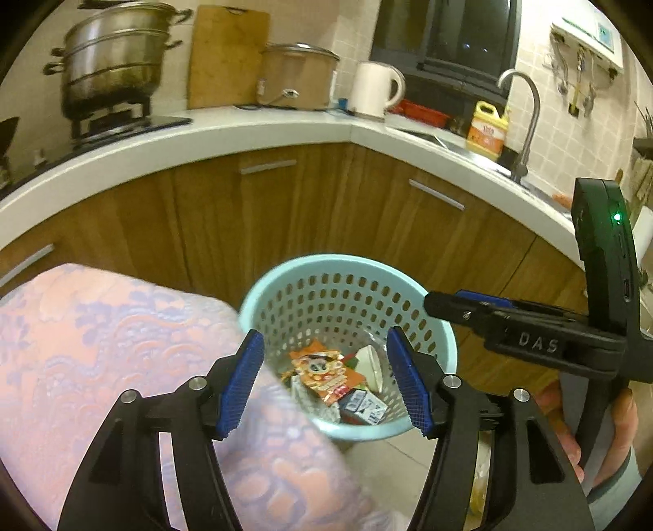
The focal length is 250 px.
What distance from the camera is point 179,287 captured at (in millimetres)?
453

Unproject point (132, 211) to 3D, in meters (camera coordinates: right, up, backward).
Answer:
(-0.302, 0.092, -0.297)

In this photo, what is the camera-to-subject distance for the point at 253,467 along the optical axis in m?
0.118

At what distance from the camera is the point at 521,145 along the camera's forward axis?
64.9cm

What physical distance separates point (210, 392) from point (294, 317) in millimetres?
338

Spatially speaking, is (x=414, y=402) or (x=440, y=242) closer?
(x=414, y=402)

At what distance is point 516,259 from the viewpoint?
43.8cm

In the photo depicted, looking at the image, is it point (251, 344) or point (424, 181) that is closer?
point (251, 344)

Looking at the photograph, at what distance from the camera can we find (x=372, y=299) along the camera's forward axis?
0.414 m

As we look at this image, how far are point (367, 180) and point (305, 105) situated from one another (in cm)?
34.7

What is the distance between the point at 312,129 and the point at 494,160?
0.722m

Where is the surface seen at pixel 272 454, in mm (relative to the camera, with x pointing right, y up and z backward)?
(-35, -118, -128)

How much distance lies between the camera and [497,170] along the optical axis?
26.94 inches

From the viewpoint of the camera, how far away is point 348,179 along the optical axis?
66.1cm

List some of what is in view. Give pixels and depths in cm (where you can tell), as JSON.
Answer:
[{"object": "white cup", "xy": [373, 364], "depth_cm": 40.8}, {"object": "light blue perforated trash basket", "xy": [432, 323]}, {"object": "steamer pot", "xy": [114, 65]}, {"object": "orange snack bag", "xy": [323, 372], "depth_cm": 37.3}, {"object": "white counter", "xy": [245, 131], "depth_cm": 37.2}]

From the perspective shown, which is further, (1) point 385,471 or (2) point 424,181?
(1) point 385,471

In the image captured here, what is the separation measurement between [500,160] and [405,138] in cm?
53.6

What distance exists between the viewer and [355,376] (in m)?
0.359
